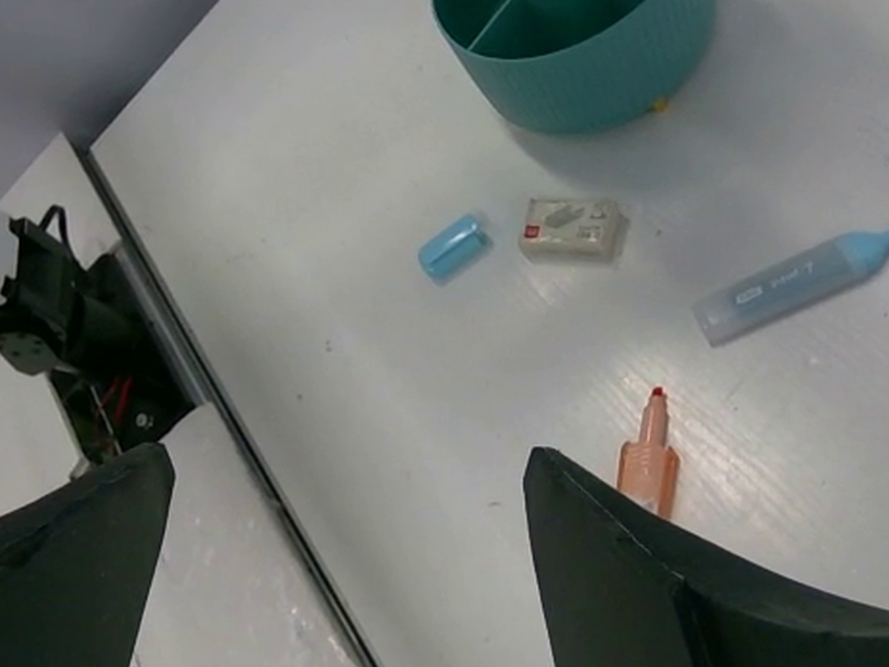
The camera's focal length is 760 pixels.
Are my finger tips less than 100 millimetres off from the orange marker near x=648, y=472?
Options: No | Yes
No
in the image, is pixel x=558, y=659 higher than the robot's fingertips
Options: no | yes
no
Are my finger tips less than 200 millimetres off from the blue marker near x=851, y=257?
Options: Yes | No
No
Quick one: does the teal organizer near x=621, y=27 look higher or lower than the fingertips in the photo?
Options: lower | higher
higher
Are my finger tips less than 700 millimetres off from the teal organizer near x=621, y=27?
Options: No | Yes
Yes
